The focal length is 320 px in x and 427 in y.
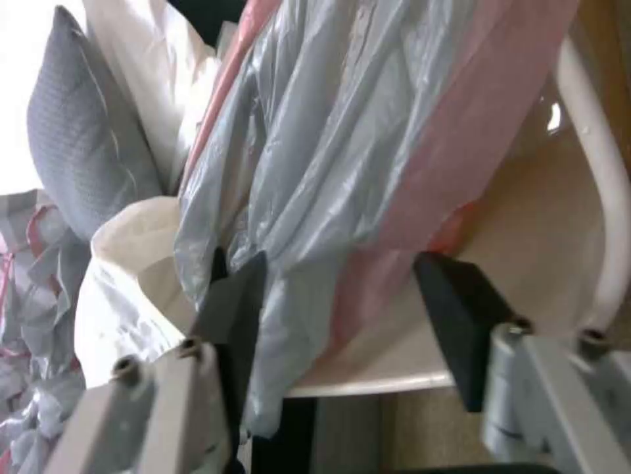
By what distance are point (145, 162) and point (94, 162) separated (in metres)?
0.090

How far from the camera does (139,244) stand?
1.304 ft

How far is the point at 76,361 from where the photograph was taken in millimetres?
666

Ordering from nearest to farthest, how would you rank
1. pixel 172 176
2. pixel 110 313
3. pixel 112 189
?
pixel 110 313 < pixel 112 189 < pixel 172 176

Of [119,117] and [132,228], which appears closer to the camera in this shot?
[132,228]

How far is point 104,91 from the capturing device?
0.597 m

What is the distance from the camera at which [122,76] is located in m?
0.638

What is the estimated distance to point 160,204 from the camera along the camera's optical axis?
0.461 m

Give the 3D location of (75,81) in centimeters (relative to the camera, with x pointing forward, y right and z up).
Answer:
(57.3, -43.3, 21.2)

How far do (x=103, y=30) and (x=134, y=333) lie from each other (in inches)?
18.60

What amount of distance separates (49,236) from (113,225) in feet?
1.846

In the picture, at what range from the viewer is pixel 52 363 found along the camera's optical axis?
666mm

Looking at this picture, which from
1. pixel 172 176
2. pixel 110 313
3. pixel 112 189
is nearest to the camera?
pixel 110 313

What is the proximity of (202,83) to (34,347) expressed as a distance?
52.9 centimetres

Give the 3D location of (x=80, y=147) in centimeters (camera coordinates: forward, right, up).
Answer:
(59.0, -43.7, 12.7)

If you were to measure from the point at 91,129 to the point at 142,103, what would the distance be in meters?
0.110

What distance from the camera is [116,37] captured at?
62.1 centimetres

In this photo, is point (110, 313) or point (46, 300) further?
point (46, 300)

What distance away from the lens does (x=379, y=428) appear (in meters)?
0.718

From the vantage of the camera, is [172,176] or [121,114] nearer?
[121,114]

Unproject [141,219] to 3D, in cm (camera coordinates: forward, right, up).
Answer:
(42.5, -23.2, 1.9)

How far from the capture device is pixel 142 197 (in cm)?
61.1

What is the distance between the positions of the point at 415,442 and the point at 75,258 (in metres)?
0.782
